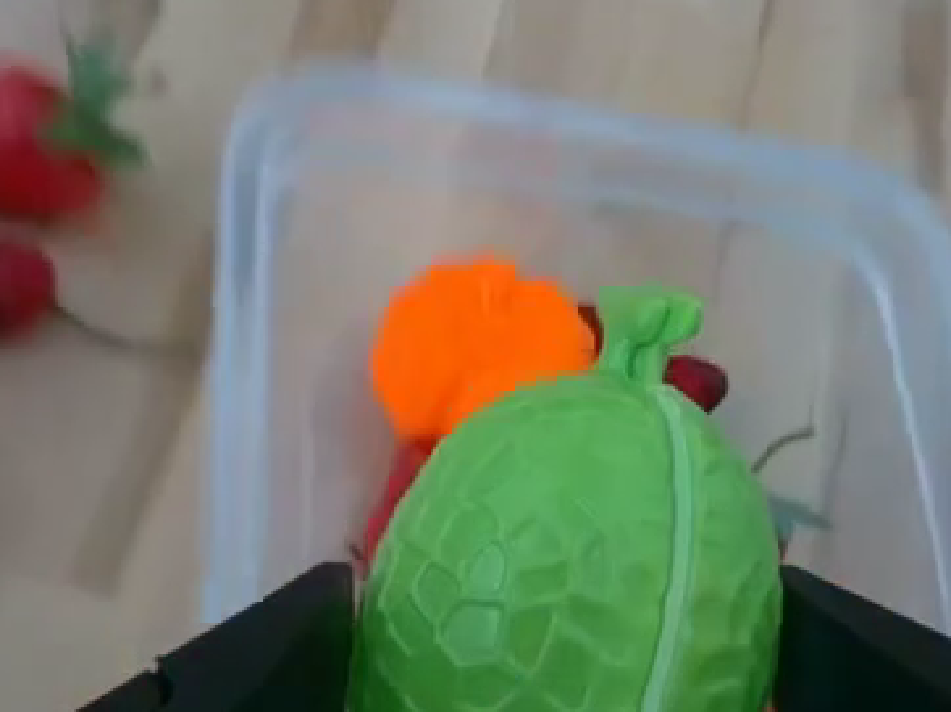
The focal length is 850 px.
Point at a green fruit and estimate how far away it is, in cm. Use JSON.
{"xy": [571, 639], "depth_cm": 8.7}
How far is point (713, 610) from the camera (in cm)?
8.9
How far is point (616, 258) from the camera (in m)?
0.256
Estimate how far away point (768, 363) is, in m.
0.265
